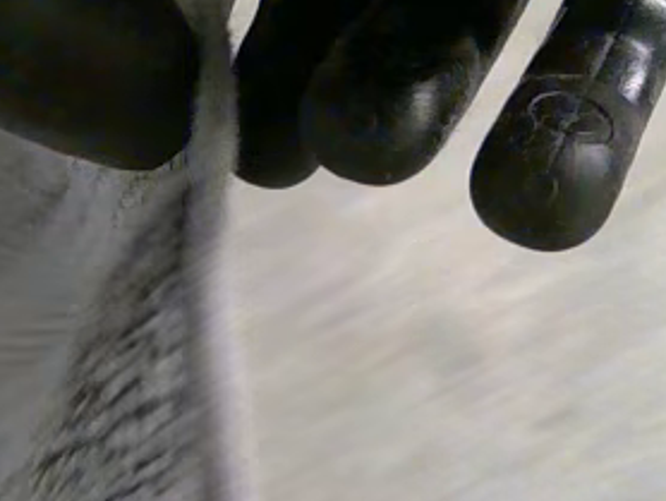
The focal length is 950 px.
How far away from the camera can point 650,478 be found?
0.999ft

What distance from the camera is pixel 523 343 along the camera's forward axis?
0.978 feet

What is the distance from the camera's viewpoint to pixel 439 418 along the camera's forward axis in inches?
11.61

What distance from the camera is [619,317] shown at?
30.2cm

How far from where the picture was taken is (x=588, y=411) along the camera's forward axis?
301 mm

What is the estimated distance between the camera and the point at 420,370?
294mm
